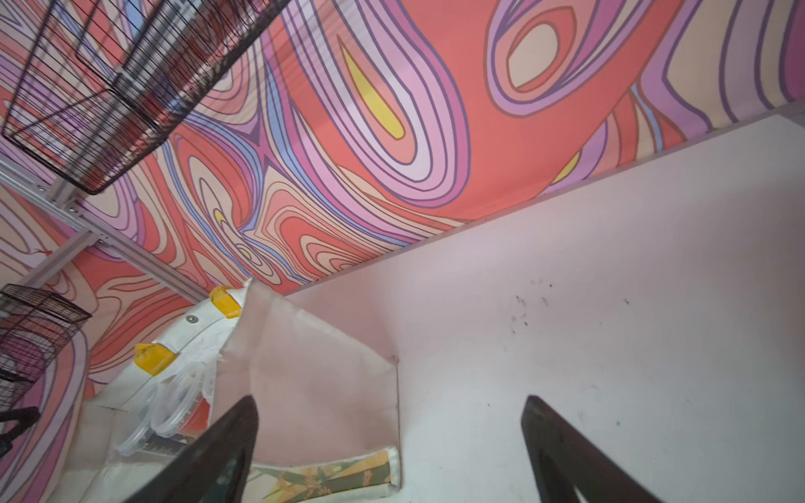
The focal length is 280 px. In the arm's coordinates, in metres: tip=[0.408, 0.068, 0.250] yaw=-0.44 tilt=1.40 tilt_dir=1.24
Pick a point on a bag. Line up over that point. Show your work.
Bag: pixel (305, 370)
Where the gripper would land: below the picture
Error right in the picture ≈ -0.168 m
Error up in the picture ≈ 0.114 m
Picture right, in the arm's axes = (cos(yaw), sin(yaw)) = (cos(-0.44), sin(-0.44)) = (0.905, -0.426)
Picture up, in the arm's axes = (-sin(yaw), cos(yaw)) = (0.426, 0.905)
Move = error right · picture right + error up · picture up = -0.168 · (0.905, -0.426) + 0.114 · (0.426, 0.905) = (-0.103, 0.175) m
Goal = tip + move = (0.408, 0.068) + (-0.103, 0.175) = (0.305, 0.243) m
Distance to move = √((-0.103)² + 0.175²) = 0.203 m
Lined up already (within 0.02 m)? 0.203 ≥ 0.02, so no
